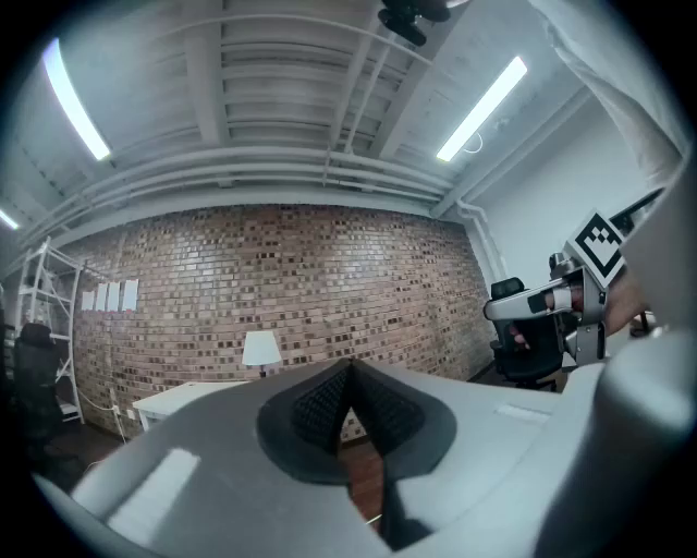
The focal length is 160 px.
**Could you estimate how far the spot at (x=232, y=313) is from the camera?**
1123 mm

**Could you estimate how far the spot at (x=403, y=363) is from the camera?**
1411 mm

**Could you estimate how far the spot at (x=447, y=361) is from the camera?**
1563 mm

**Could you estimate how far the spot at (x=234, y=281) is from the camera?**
1201 mm

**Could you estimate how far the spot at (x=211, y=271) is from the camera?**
1158 mm

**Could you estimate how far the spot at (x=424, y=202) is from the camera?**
2353 mm

